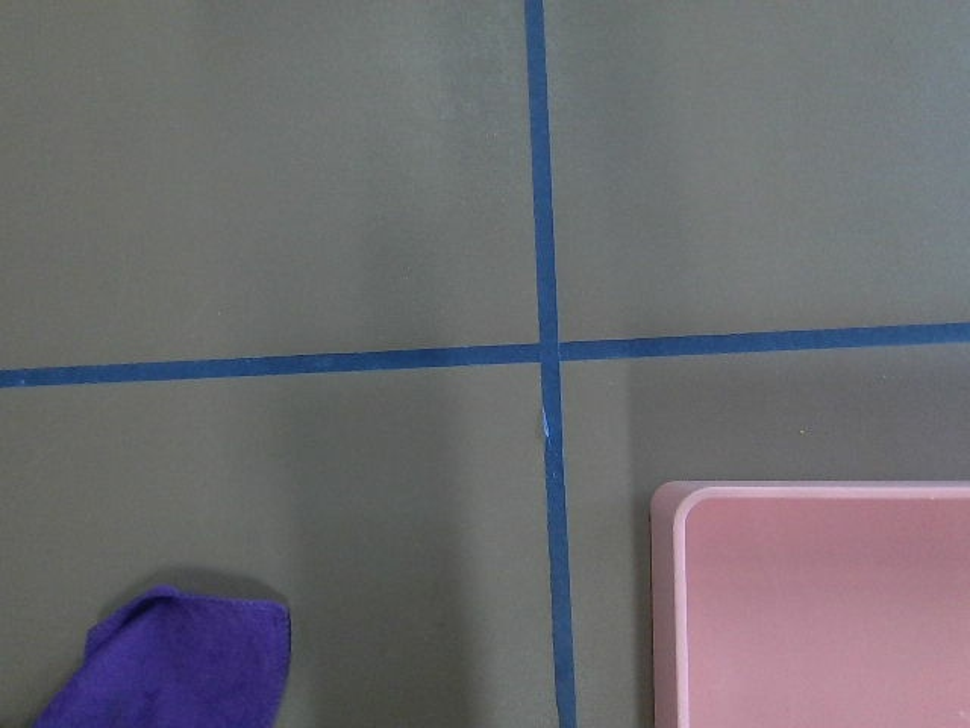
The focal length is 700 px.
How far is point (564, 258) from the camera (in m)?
0.37
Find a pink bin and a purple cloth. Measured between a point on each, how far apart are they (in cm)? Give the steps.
Pink bin: at (813, 599), depth ~ 35.1 cm
Purple cloth: at (176, 660), depth ~ 37.4 cm
Difference in the image plane ~ 33.2 cm
Depth difference = 37.4 - 35.1 = 2.3 cm
Straight-line distance = sqrt(difference in the image plane**2 + depth difference**2) = sqrt(33.2**2 + 2.3**2) = 33.3 cm
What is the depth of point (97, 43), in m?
0.40
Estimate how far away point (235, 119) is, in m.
0.39
